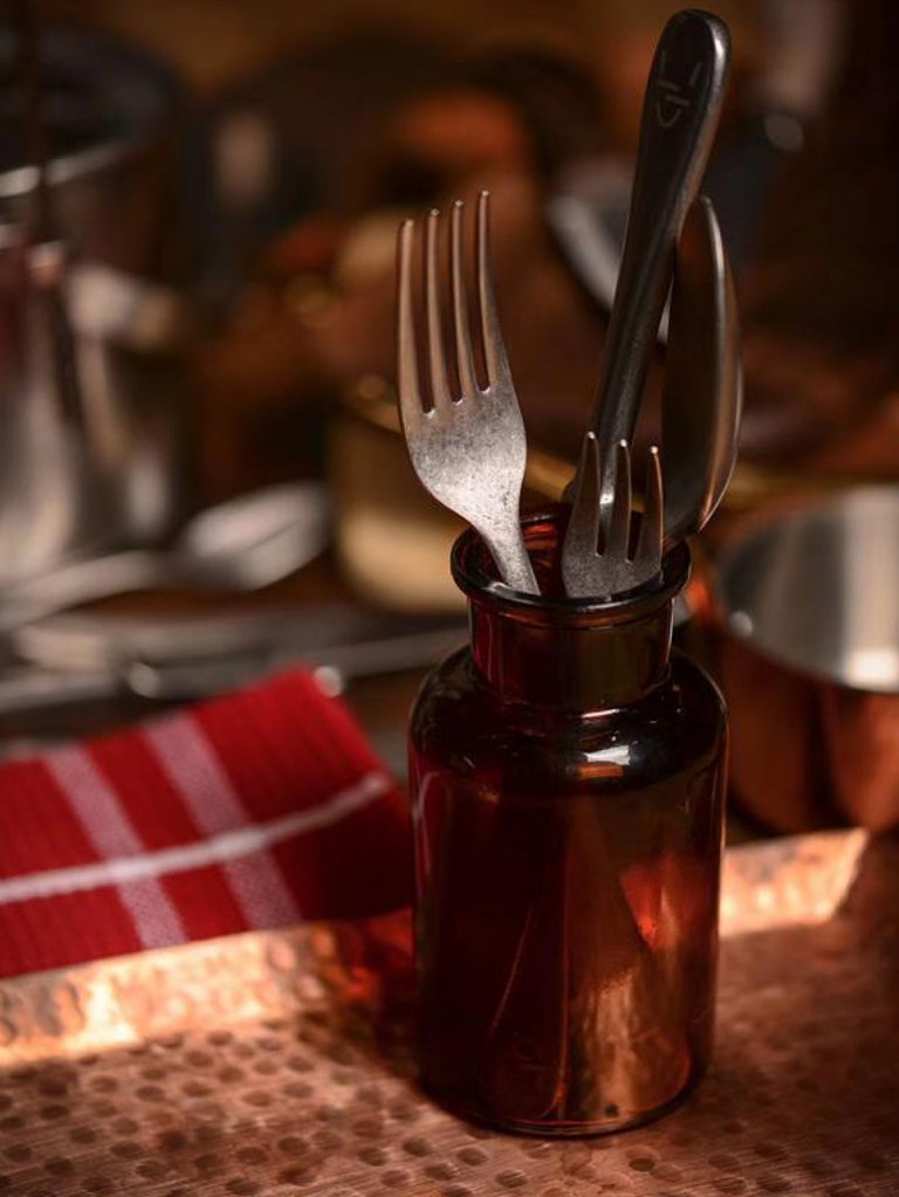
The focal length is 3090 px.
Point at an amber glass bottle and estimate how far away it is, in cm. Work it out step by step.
Pixel: (568, 855)
Edges: (558, 516), (563, 1134)
Span in the image = √((563 - 558)² + (1134 - 516)²) = 618 px
Real span ≈ 13.2 cm
Depth = focal length · real span / span in the image = 3090 · 13.2 / 618 = 66.0 cm
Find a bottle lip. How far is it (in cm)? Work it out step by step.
Pixel: (561, 610)
Edges: (451, 564), (678, 592)
Span in the image = √((678 - 451)² + (592 - 564)²) = 229 px
Real span ≈ 4.7 cm
Depth = focal length · real span / span in the image = 3090 · 4.7 / 229 = 63.4 cm
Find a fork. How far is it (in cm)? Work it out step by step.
Pixel: (475, 418)
Edges: (432, 213), (512, 586)
Span in the image = √((512 - 432)² + (586 - 213)²) = 381 px
Real span ≈ 7.9 cm
Depth = focal length · real span / span in the image = 3090 · 7.9 / 381 = 64.1 cm
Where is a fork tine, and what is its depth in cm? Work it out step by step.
Pixel: (406, 330)
Edges: (404, 220), (413, 431)
Span in the image = √((413 - 404)² + (431 - 220)²) = 211 px
Real span ≈ 4.4 cm
Depth = focal length · real span / span in the image = 3090 · 4.4 / 211 = 64.4 cm
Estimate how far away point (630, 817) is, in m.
0.647
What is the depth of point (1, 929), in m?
0.739
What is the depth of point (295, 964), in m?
0.732
